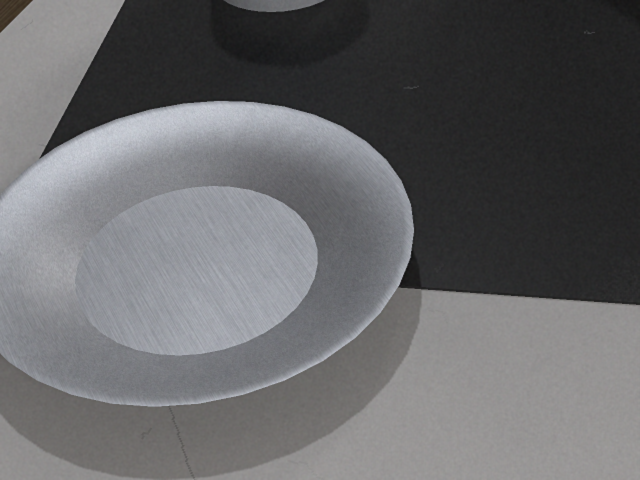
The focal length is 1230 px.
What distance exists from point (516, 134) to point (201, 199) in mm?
120

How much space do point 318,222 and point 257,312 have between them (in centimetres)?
4.4

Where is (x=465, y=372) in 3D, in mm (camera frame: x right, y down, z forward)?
(44, 41, 377)

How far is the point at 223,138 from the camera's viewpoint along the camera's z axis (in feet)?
1.477

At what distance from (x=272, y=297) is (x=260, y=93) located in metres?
0.120

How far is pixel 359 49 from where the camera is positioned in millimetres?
509

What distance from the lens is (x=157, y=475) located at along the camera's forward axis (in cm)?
35.7

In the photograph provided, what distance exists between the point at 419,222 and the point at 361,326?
7.1cm

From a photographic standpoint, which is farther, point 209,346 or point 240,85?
point 240,85

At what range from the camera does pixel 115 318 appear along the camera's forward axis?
0.398 m

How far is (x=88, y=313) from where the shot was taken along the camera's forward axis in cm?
40.1

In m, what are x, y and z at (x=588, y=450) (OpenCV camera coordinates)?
(0.077, 0.060, 0.352)

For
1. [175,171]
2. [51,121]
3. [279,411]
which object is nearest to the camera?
[279,411]

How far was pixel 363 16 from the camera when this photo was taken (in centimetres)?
52.7

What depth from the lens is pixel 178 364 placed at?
1.232 ft

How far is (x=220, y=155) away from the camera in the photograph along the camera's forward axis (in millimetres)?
447

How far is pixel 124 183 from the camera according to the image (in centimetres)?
44.2

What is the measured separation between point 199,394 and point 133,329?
50mm

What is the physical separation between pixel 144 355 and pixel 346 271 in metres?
0.070

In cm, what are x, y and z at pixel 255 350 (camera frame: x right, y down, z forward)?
(-2.0, 3.4, 37.6)

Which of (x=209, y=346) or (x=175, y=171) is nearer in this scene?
(x=209, y=346)

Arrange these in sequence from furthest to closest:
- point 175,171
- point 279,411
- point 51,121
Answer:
1. point 51,121
2. point 175,171
3. point 279,411
